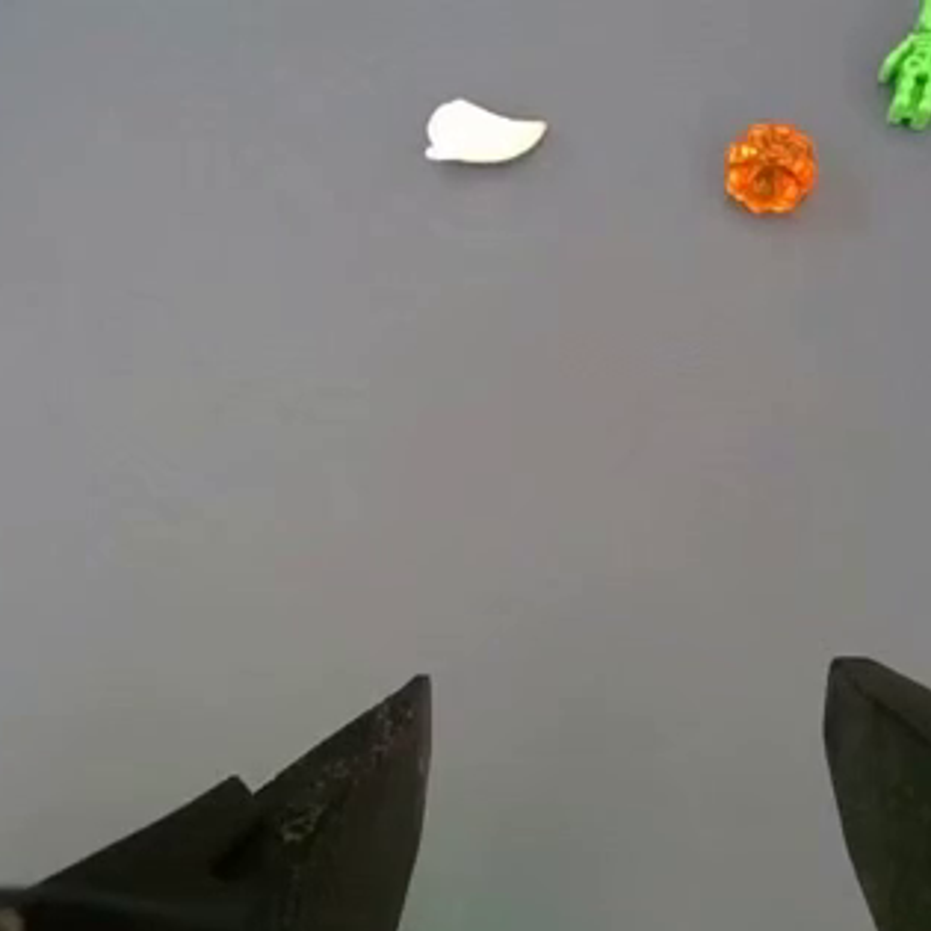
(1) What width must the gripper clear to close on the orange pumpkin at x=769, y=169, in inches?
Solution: Around 0.9 in, I'd say.
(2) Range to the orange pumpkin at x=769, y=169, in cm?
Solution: Close to 25.3 cm.
